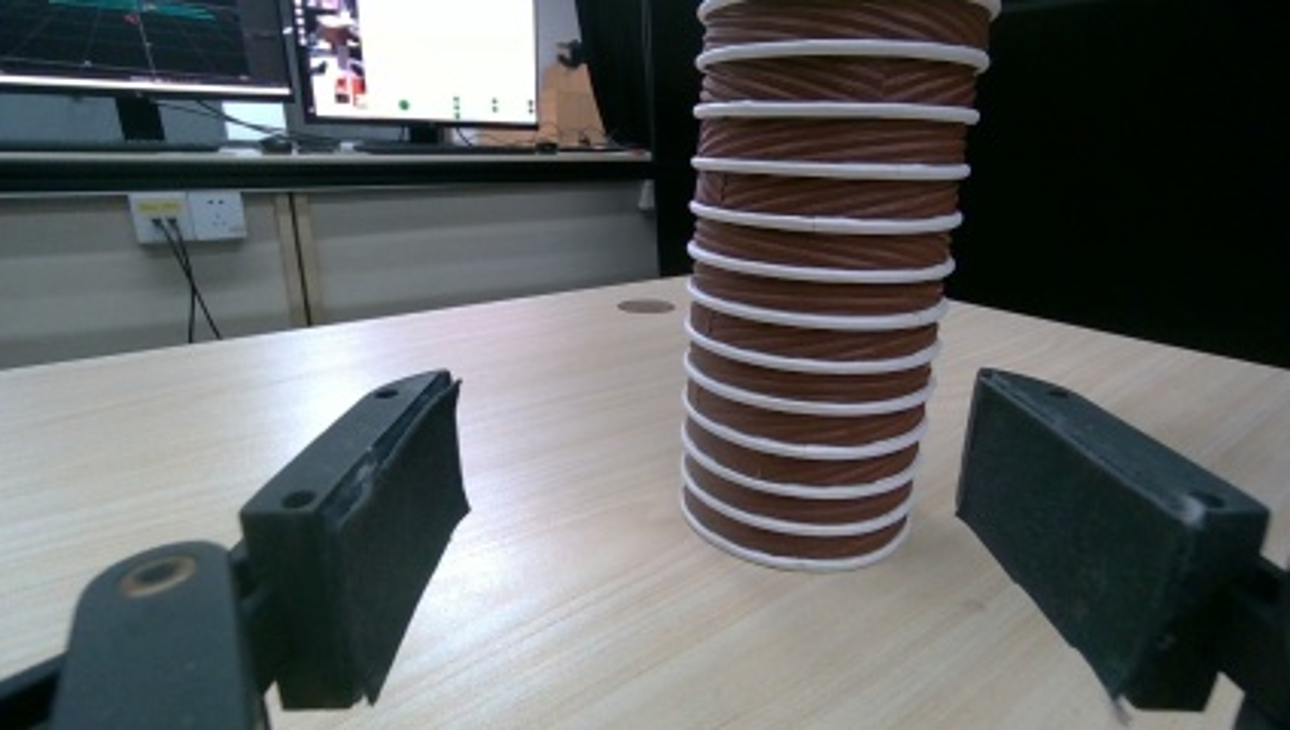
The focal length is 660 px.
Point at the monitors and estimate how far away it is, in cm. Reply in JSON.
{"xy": [415, 62], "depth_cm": 160.5}
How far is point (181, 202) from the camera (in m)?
1.146
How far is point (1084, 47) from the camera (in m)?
0.680
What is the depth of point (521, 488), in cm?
26.9
